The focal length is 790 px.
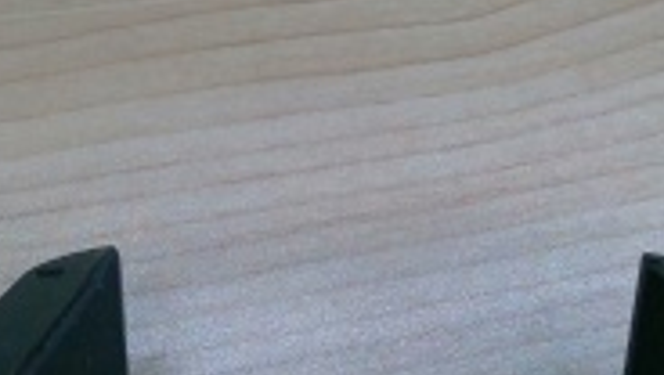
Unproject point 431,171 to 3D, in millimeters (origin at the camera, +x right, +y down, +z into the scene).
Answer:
(16, -2, 132)

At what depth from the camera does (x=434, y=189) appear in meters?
0.13

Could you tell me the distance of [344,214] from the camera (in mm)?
126

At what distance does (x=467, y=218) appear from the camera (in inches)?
5.00

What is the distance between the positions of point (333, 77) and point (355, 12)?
1.6cm

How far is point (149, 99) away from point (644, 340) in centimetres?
8.8

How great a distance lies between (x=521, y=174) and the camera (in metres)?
0.13

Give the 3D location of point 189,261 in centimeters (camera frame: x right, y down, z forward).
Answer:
(-2.2, 1.2, 12.0)

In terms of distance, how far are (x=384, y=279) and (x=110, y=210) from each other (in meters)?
0.04

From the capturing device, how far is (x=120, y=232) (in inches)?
4.81

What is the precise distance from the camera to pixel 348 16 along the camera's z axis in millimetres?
150

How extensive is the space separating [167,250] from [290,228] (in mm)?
19

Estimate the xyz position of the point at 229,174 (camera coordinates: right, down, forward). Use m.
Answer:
(-0.017, -0.002, 0.129)

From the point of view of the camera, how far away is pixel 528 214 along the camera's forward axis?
0.419 feet

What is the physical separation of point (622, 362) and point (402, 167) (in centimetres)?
4.6

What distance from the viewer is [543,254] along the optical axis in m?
0.12

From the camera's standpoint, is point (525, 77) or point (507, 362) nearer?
point (507, 362)

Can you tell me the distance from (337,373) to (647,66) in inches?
3.24

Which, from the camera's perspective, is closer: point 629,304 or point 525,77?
point 629,304

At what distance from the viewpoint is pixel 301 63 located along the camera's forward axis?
0.14 m
